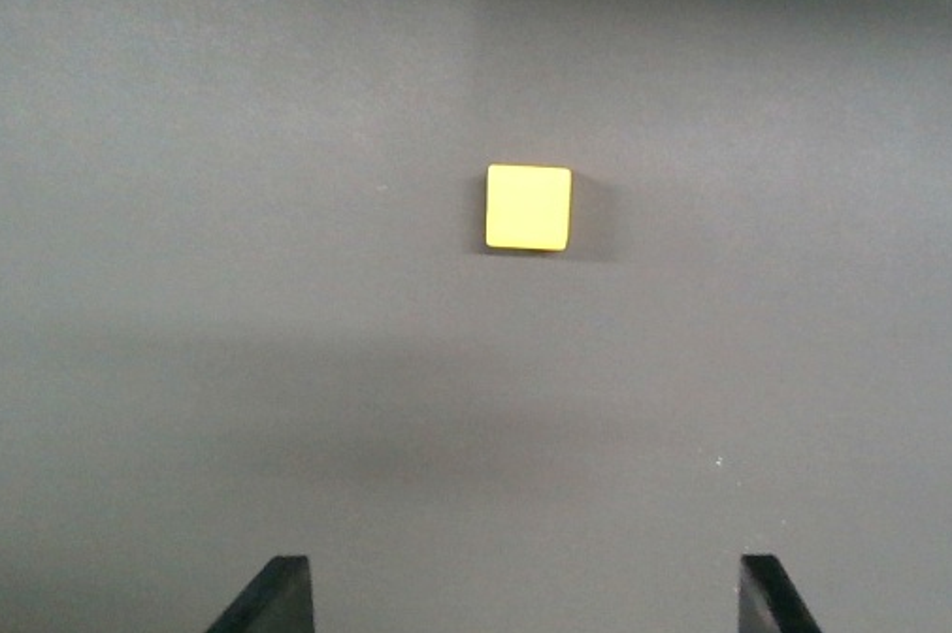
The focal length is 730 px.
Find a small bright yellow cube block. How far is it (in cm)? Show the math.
Pixel: (526, 196)
Endpoints: (487, 207), (570, 207)
Apparent size = 570 - 487 = 83 px
True size ≈ 5.2 cm
Depth = focal length * true size / apparent size = 730 * 5.2 / 83 = 45.7 cm
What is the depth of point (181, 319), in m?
0.527
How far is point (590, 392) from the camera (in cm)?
52.7
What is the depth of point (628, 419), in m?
0.530
